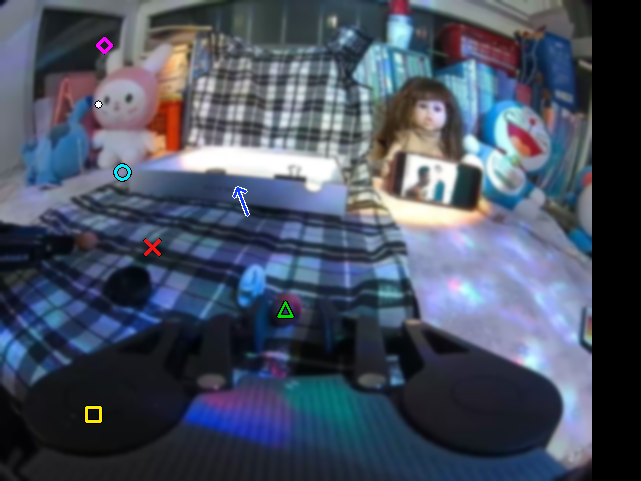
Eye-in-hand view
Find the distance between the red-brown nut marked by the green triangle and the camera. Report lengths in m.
0.152 m

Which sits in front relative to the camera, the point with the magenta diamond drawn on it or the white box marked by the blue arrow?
The white box marked by the blue arrow

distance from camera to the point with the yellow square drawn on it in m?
0.036 m

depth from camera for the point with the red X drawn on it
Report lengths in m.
0.222 m

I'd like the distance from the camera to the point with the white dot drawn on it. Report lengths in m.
0.446 m

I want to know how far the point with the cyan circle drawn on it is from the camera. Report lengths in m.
0.466 m

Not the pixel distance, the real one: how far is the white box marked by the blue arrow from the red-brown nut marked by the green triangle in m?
0.197 m

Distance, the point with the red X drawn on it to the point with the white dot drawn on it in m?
0.481 m

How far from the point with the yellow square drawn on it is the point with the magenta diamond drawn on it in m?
1.095 m

